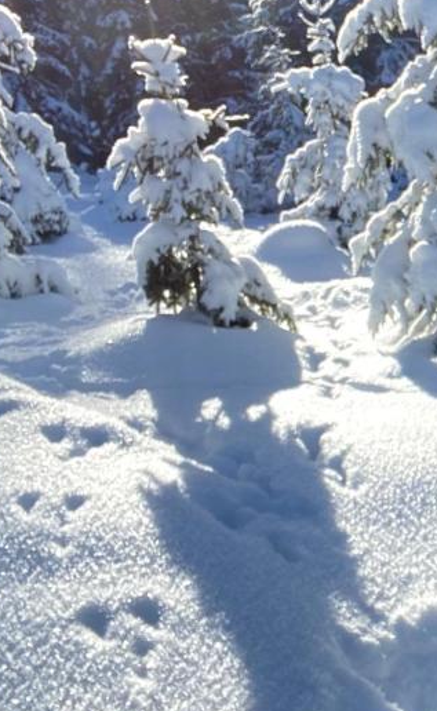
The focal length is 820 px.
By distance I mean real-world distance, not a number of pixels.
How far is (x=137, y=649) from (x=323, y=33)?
1476 centimetres

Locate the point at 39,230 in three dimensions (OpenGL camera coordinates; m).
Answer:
(-3.47, 2.42, -15.67)

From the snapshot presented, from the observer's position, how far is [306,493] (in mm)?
4125

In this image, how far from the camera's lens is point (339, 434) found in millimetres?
4969

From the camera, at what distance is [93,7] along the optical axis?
27827 millimetres

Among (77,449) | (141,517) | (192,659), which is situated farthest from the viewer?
(77,449)

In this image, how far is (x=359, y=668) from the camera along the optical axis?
113 inches

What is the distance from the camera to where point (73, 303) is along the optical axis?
9971 mm

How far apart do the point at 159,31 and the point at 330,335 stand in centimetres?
2353

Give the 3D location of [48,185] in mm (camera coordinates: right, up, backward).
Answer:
(-3199, 3214, -15274)

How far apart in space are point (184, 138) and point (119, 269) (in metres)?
5.44

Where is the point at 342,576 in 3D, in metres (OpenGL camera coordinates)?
(0.49, -0.88, -3.36)

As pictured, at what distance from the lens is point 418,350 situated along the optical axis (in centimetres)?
706

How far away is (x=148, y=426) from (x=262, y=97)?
20.2 m

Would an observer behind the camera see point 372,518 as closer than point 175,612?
No

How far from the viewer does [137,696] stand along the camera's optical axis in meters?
2.41

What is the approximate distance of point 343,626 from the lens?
304 centimetres

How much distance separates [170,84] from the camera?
7.76 m

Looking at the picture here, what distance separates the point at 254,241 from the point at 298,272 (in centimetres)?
273

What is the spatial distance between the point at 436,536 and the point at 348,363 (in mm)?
3466

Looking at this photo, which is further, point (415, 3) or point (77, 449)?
point (415, 3)

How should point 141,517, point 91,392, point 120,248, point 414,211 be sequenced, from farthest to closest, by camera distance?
point 120,248 → point 414,211 → point 91,392 → point 141,517

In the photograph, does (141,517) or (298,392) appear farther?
(298,392)
